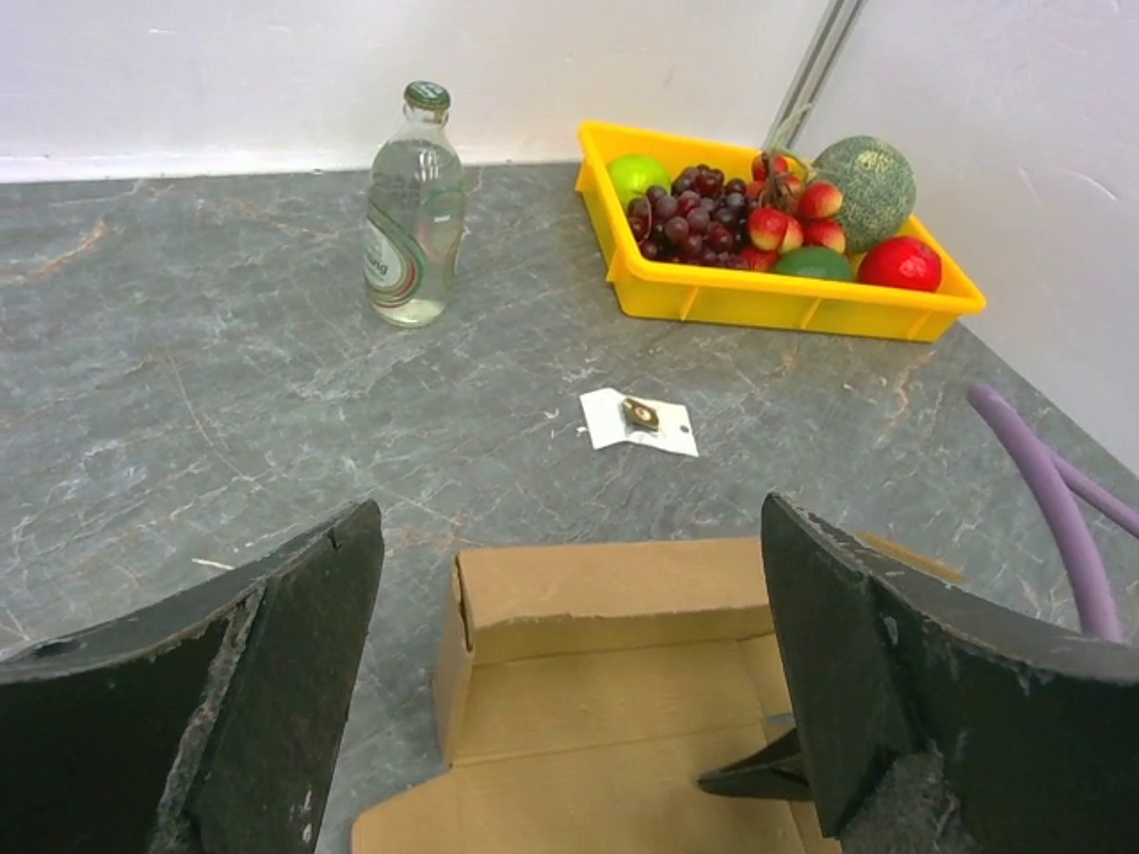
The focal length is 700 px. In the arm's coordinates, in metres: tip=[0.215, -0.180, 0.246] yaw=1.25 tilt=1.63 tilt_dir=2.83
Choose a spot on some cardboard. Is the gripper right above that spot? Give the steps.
Cardboard: pixel (605, 668)
Spot straight below the gripper: (451, 823)
Gap right in the picture ~ 0.075 m
Gap up in the picture ~ 0.081 m
Picture right, in the arm's axes = (cos(yaw), sin(yaw)) = (cos(1.25), sin(1.25)) = (0.315, 0.949)
Picture up, in the arm's axes = (-sin(yaw), cos(yaw)) = (-0.949, 0.315)
Move = gap right * picture right + gap up * picture up = 0.075 * (0.315, 0.949) + 0.081 * (-0.949, 0.315) = (-0.053, 0.097) m
Target = tip + move = (0.215, -0.180) + (-0.053, 0.097) = (0.162, -0.083) m
Distance to move = sqrt((-0.053)**2 + 0.097**2) = 0.111 m
Lined up (within 0.02 m)? 0.111 >= 0.02, so no
